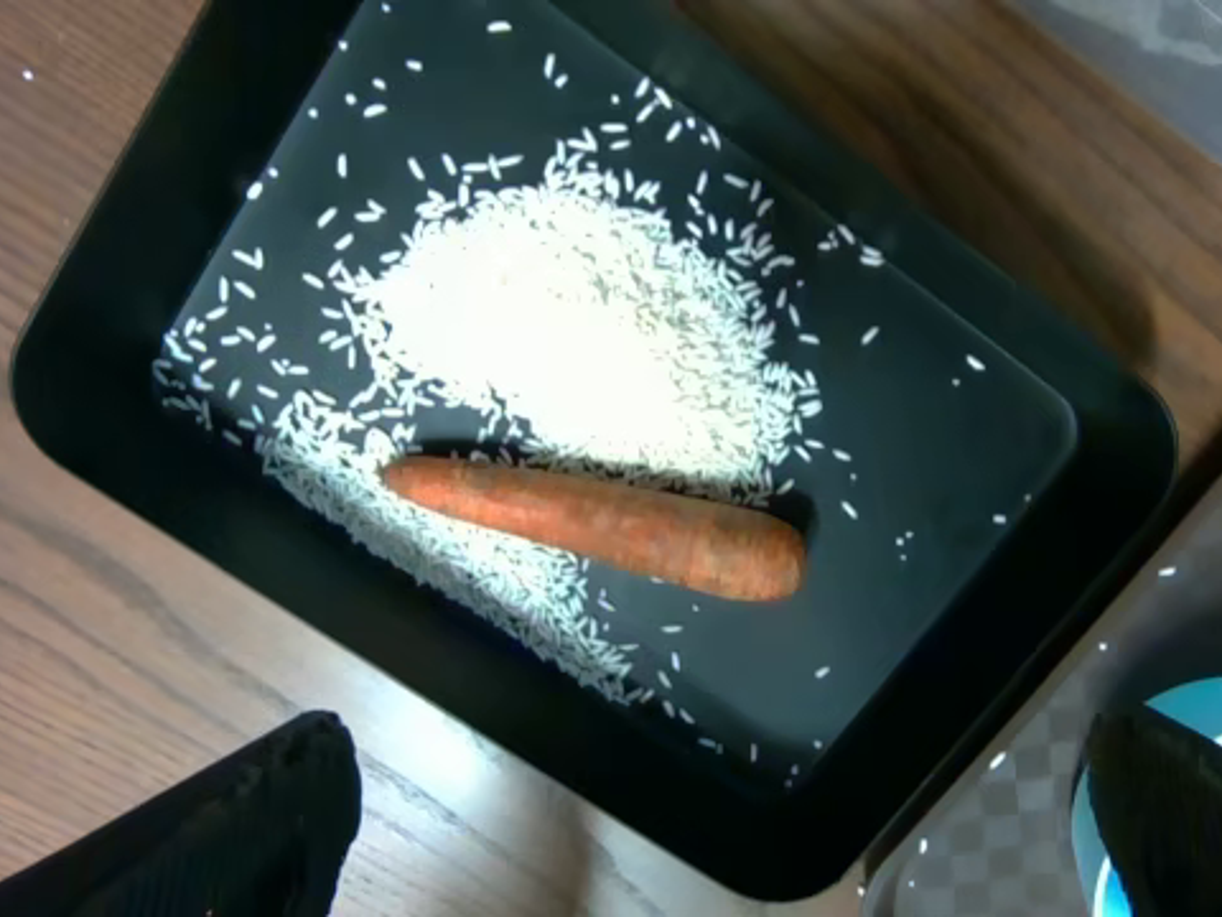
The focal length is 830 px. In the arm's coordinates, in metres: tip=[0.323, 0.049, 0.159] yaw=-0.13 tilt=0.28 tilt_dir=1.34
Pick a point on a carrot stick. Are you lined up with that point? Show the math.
Carrot stick: at (719, 548)
Going straight down, the gripper lands at: (699, 473)
Error right in the picture ≈ 0.005 m
Error up in the picture ≈ -0.017 m
Picture right, in the arm's axes = (cos(yaw), sin(yaw)) = (cos(-0.13), sin(-0.13)) = (0.992, -0.130)
Picture up, in the arm's axes = (-sin(yaw), cos(yaw)) = (0.130, 0.992)
Move = error right * picture right + error up * picture up = 0.005 * (0.992, -0.130) + (-0.017) * (0.130, 0.992) = (0.003, -0.018) m
Target = tip + move = (0.323, 0.049) + (0.003, -0.018) = (0.326, 0.031) m
Distance to move = sqrt(0.003^2 + (-0.018)^2) = 0.018 m
Lined up (within 0.02 m)? 0.018 < 0.02, so yes
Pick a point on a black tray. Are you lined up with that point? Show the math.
Black tray: at (996, 589)
Going straight down, the gripper lands at: (699, 473)
Error right in the picture ≈ 0.093 m
Error up in the picture ≈ -0.035 m
Picture right, in the arm's axes = (cos(yaw), sin(yaw)) = (cos(-0.13), sin(-0.13)) = (0.992, -0.130)
Picture up, in the arm's axes = (-sin(yaw), cos(yaw)) = (0.130, 0.992)
Move = error right * picture right + error up * picture up = 0.093 * (0.992, -0.130) + (-0.035) * (0.130, 0.992) = (0.088, -0.047) m
Target = tip + move = (0.323, 0.049) + (0.088, -0.047) = (0.411, 0.002) m
Distance to move = sqrt(0.088^2 + (-0.047)^2) = 0.100 m
Lined up (within 0.02 m)? 0.100 >= 0.02, so no
